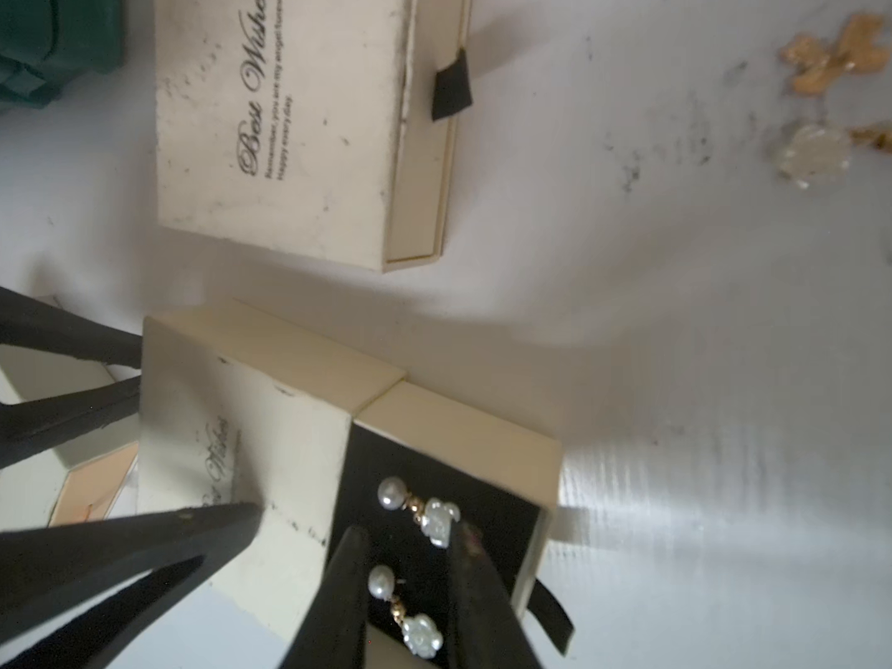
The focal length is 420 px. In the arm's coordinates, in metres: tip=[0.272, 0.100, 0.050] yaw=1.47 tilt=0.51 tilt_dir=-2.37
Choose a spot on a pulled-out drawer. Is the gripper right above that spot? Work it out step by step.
Pulled-out drawer: pixel (479, 446)
Spot straight below the gripper: (412, 531)
Error right in the image ≈ 0.013 m
Error up in the image ≈ 0.018 m
Image right, in the arm's axes = (cos(yaw), sin(yaw)) = (cos(1.47), sin(1.47)) = (0.101, 0.995)
Image up, in the arm's axes = (-sin(yaw), cos(yaw)) = (-0.995, 0.101)
Move = error right × image right + error up × image up = 0.013 × (0.101, 0.995) + 0.018 × (-0.995, 0.101) = (-0.017, 0.015) m
Target = tip + move = (0.272, 0.100) + (-0.017, 0.015) = (0.255, 0.115) m
Length of the move = √((-0.017)² + 0.015²) = 0.023 m
Lined up (within 0.02 m)? 0.023 ≥ 0.02, so no
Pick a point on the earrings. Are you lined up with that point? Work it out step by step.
Earrings: pixel (382, 583)
Spot straight below the gripper: (412, 531)
Error right in the image ≈ -0.007 m
Error up in the image ≈ -0.013 m
Image right, in the arm's axes = (cos(yaw), sin(yaw)) = (cos(1.47), sin(1.47)) = (0.101, 0.995)
Image up, in the arm's axes = (-sin(yaw), cos(yaw)) = (-0.995, 0.101)
Move = error right × image right + error up × image up = -0.007 × (0.101, 0.995) + (-0.013) × (-0.995, 0.101) = (0.012, -0.008) m
Target = tip + move = (0.272, 0.100) + (0.012, -0.008) = (0.284, 0.092) m
Length of the move = √(0.012² + (-0.008)²) = 0.014 m
Lined up (within 0.02 m)? 0.014 < 0.02, so yes
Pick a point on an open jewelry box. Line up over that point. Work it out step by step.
Open jewelry box: pixel (246, 458)
Spot straight below the gripper: (412, 531)
Error right in the image ≈ -0.052 m
Error up in the image ≈ 0.008 m
Image right, in the arm's axes = (cos(yaw), sin(yaw)) = (cos(1.47), sin(1.47)) = (0.101, 0.995)
Image up, in the arm's axes = (-sin(yaw), cos(yaw)) = (-0.995, 0.101)
Move = error right × image right + error up × image up = -0.052 × (0.101, 0.995) + 0.008 × (-0.995, 0.101) = (-0.013, -0.051) m
Target = tip + move = (0.272, 0.100) + (-0.013, -0.051) = (0.259, 0.049) m
Length of the move = √((-0.013)² + (-0.051)²) = 0.053 m
Lined up before the move (within 0.02 m)? 0.053 ≥ 0.02, so no
